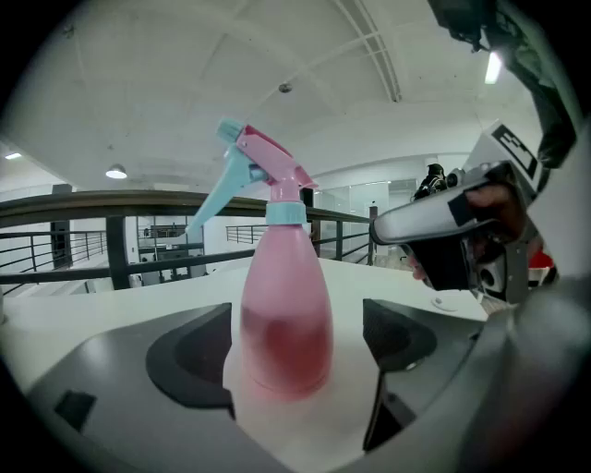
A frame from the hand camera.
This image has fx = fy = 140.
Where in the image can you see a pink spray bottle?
(284, 310)
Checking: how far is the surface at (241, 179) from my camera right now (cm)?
About 9.5 cm
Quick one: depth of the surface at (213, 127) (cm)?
About 229.4 cm
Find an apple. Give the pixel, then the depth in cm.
I don't see the apple anywhere in the frame.
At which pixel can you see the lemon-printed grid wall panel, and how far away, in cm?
I'd need a view that shows the lemon-printed grid wall panel, and this one doesn't.
